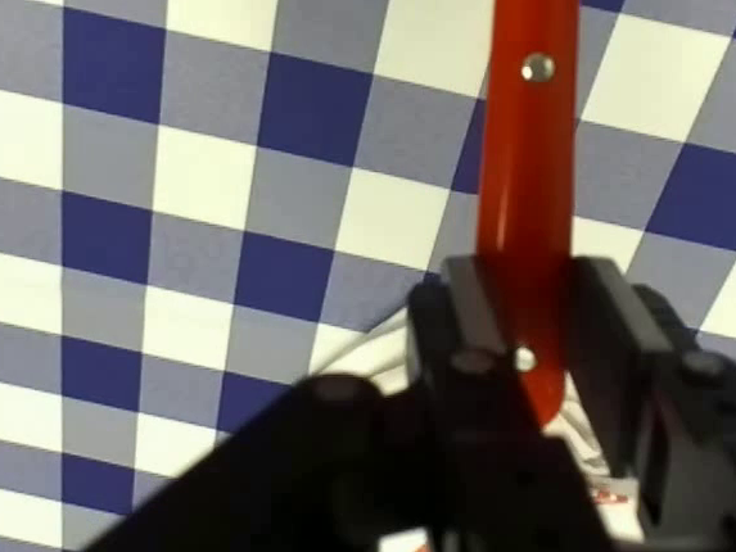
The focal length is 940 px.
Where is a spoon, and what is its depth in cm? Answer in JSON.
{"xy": [532, 102], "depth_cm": 15.9}
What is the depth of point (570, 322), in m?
0.163
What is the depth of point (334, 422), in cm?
11.2
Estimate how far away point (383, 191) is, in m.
0.391
